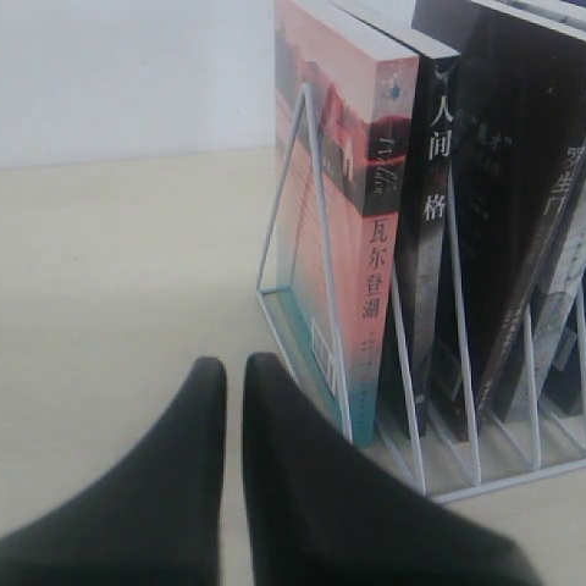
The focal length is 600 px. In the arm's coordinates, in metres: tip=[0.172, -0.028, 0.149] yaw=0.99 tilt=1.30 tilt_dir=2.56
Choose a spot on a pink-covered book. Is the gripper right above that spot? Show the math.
Pink-covered book: at (335, 220)
Going straight down, the gripper lands: below the picture
Gap right in the picture ≈ 0.049 m
Gap up in the picture ≈ 0.183 m
Picture right, in the arm's axes = (cos(yaw), sin(yaw)) = (cos(0.99), sin(0.99)) = (0.549, 0.836)
Picture up, in the arm's axes = (-sin(yaw), cos(yaw)) = (-0.836, 0.549)
Move = gap right × picture right + gap up × picture up = 0.049 × (0.549, 0.836) + 0.183 × (-0.836, 0.549) = (-0.126, 0.141) m
New position = tip + move = (0.172, -0.028) + (-0.126, 0.141) = (0.046, 0.113) m
Distance to move = √((-0.126)² + 0.141²) = 0.189 m
Lined up (within 0.02 m)? 0.189 ≥ 0.02, so no
